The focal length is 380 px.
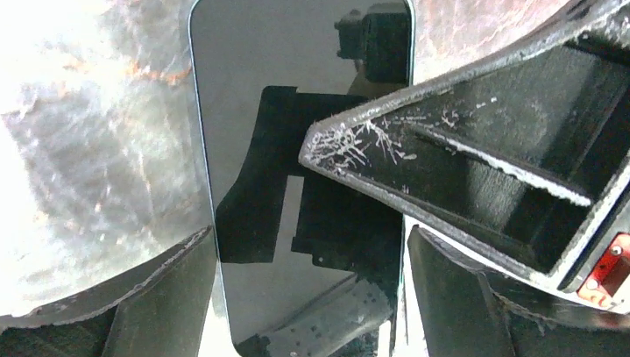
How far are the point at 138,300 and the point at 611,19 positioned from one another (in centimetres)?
12.0

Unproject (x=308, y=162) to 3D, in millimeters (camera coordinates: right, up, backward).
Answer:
(-2, 5, -122)

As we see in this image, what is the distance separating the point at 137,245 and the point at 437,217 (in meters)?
0.107

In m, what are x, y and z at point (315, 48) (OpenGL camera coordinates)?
(0.000, 0.043, -0.127)

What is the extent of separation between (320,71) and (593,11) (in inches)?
2.95

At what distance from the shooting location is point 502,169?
3.93 inches

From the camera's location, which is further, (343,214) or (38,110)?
(343,214)

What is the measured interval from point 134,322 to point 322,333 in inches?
3.76

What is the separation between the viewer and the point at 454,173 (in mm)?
108

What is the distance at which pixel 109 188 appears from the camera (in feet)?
0.425

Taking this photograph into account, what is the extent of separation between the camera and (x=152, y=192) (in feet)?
0.450

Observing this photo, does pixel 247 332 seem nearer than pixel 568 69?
No

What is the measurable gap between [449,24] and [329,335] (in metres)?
0.153

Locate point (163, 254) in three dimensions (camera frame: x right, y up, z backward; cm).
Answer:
(-4.4, -2.2, -11.0)

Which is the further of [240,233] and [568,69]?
[240,233]

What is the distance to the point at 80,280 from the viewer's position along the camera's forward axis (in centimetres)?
13.4

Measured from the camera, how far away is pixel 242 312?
159mm

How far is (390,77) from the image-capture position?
127mm

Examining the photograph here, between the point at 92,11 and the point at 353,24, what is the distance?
0.079 meters

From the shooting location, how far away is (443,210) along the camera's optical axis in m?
0.111

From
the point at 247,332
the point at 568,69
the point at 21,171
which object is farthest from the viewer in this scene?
the point at 247,332

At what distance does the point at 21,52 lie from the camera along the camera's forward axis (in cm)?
10.7

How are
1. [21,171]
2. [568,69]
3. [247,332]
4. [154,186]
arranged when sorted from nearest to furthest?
1. [568,69]
2. [21,171]
3. [154,186]
4. [247,332]
